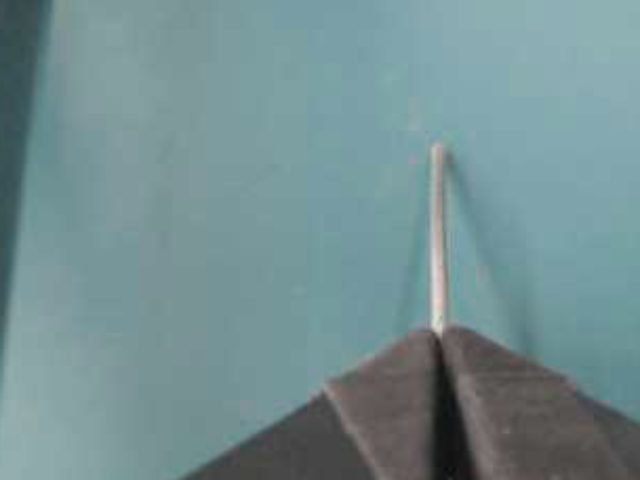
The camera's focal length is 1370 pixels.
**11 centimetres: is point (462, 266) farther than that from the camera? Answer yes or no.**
Yes

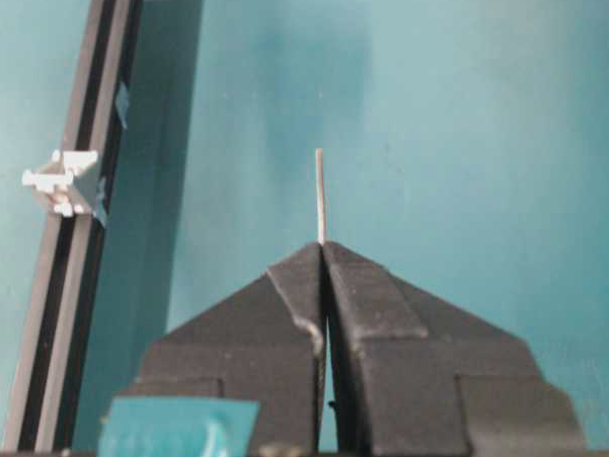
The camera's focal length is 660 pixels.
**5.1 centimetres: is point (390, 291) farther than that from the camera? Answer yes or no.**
Yes

